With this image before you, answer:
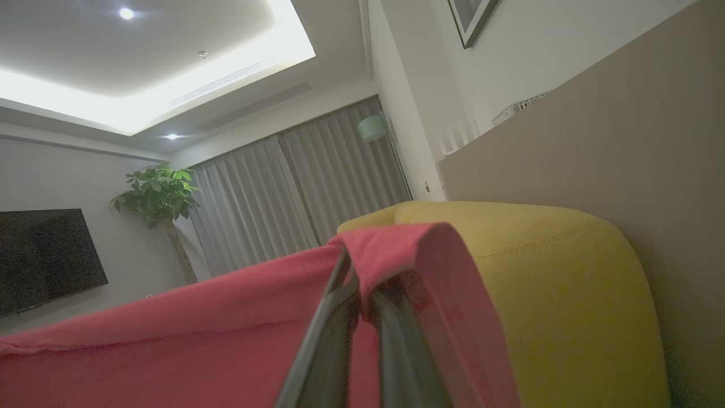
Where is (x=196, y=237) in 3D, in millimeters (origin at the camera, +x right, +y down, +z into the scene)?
(-2327, 149, 3866)

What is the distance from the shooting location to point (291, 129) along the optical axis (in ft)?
12.291

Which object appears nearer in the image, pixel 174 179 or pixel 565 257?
pixel 565 257

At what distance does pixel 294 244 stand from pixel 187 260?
1.267m

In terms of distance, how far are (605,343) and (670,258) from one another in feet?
0.543

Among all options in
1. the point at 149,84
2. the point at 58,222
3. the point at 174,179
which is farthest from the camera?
the point at 174,179

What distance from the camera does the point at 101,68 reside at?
2185 millimetres

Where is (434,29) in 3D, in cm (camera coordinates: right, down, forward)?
(43.3, -120.2, 167.3)

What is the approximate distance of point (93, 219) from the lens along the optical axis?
2.523 m

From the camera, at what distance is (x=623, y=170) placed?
449 millimetres

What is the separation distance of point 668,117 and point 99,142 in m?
4.079

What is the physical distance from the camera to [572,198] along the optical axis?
23.68 inches

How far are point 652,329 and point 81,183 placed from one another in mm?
3795

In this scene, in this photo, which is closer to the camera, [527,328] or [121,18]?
[527,328]

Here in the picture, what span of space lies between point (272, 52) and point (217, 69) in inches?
22.61

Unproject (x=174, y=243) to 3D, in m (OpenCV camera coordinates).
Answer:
(-2.157, 0.187, 3.163)

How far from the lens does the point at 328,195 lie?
3774 mm

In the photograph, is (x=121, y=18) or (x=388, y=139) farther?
(x=388, y=139)

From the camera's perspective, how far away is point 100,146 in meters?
2.799

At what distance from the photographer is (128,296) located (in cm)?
262.0

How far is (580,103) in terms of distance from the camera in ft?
1.614

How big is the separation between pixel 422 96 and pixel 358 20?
141.7cm

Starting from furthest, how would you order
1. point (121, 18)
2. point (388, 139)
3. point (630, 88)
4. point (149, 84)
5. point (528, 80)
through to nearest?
point (388, 139)
point (149, 84)
point (121, 18)
point (528, 80)
point (630, 88)
